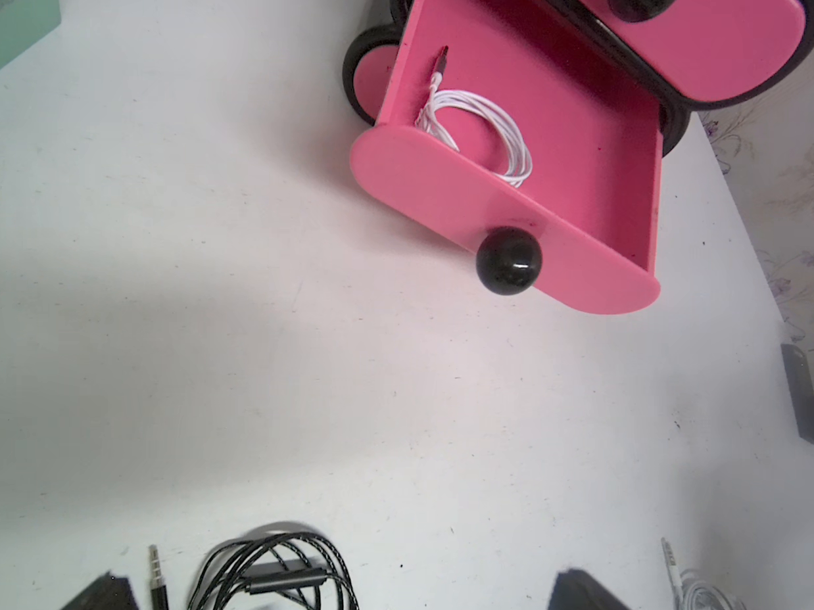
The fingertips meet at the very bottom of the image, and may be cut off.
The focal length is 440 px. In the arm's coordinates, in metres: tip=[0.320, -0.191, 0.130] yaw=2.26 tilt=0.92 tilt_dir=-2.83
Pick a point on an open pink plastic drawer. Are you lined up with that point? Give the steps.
Open pink plastic drawer: at (588, 152)
Spot straight below the gripper: (229, 558)
Error right in the image ≈ 0.190 m
Error up in the image ≈ 0.219 m
Image right, in the arm's axes = (cos(yaw), sin(yaw)) = (cos(2.26), sin(2.26)) = (-0.636, 0.772)
Image up, in the arm's axes = (-sin(yaw), cos(yaw)) = (-0.772, -0.636)
Move = error right × image right + error up × image up = 0.190 × (-0.636, 0.772) + 0.219 × (-0.772, -0.636) = (-0.290, 0.007) m
New position = tip + move = (0.320, -0.191) + (-0.290, 0.007) = (0.030, -0.184) m
Length of the move = √((-0.290)² + 0.007²) = 0.290 m
Lined up (within 0.02 m)? 0.290 ≥ 0.02, so no
